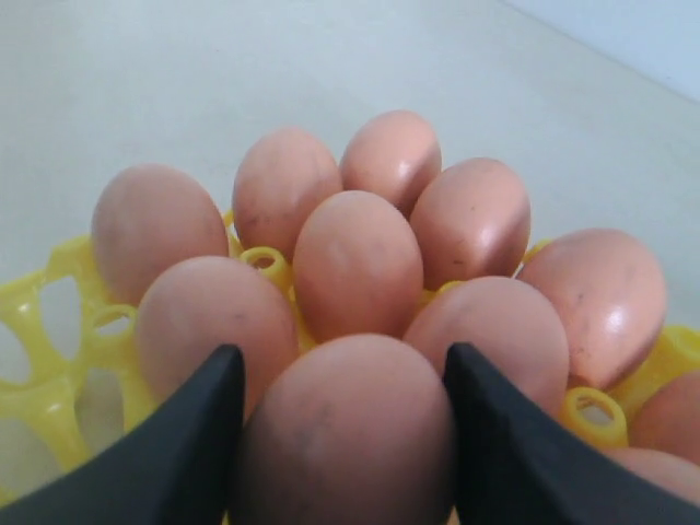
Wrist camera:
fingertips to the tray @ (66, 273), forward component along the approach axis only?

0.072 metres

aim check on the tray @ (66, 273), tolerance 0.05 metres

no

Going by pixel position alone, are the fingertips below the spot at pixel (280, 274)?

yes

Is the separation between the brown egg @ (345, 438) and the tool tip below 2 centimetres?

no

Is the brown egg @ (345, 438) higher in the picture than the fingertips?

no

